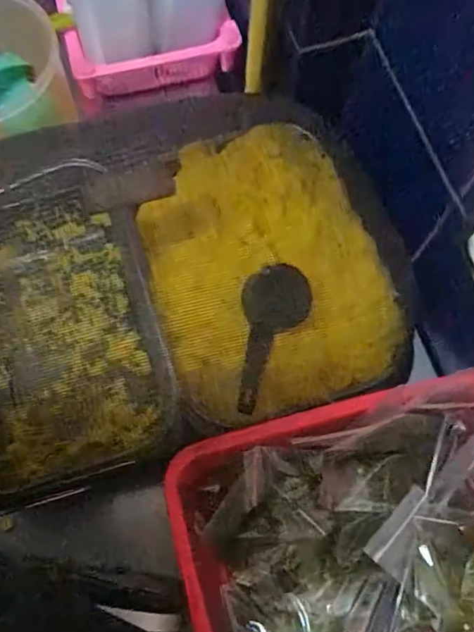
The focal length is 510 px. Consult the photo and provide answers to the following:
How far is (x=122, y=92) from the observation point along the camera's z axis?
0.659m

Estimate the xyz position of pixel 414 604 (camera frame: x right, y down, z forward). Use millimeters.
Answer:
(147, 243, 404)

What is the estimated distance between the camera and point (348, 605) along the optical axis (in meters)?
0.414

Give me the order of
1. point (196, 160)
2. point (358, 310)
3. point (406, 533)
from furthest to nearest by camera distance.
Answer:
point (196, 160), point (358, 310), point (406, 533)

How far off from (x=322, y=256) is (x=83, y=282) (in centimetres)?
24.1

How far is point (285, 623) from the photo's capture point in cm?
41.1

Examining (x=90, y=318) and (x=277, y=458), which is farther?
(x=90, y=318)

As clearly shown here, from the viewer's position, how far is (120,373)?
482 mm

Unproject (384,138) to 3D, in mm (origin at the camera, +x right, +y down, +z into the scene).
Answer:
(164, -195, 624)

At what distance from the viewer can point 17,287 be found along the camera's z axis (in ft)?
1.727

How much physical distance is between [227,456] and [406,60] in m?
0.438

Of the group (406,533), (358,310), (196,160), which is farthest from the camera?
(196,160)

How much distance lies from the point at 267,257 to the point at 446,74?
0.289 meters

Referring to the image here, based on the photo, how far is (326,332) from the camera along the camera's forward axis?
1.494 feet

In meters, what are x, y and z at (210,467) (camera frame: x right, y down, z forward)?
(-0.023, 0.130, 0.412)

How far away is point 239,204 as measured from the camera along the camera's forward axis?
487mm

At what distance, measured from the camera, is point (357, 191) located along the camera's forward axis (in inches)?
26.06

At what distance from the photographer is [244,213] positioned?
484 mm

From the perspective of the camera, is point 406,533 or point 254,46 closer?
point 406,533

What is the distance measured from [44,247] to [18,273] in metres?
0.038

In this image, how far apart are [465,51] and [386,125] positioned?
0.094 metres

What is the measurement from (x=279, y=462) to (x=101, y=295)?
0.244m
